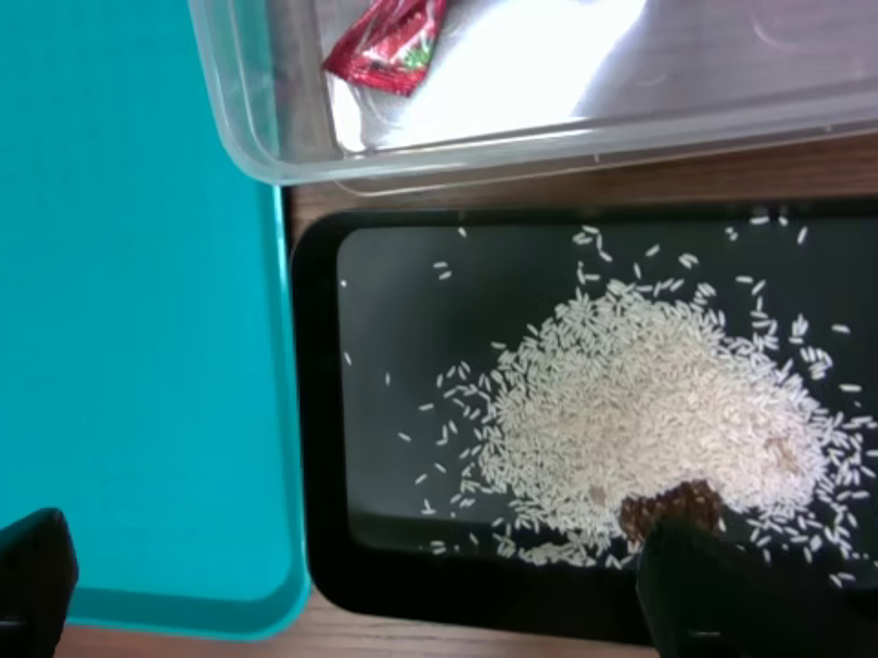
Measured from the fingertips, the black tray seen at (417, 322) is 19.0 centimetres away.
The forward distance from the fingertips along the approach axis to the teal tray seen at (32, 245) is 23.0 centimetres.
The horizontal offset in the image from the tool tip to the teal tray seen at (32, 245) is 17.2 centimetres left.
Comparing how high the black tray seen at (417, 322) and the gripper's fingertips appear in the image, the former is higher.
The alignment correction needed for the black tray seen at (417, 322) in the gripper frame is 2.9 centimetres right and 4.3 centimetres down.
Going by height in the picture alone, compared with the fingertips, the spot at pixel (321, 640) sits lower.
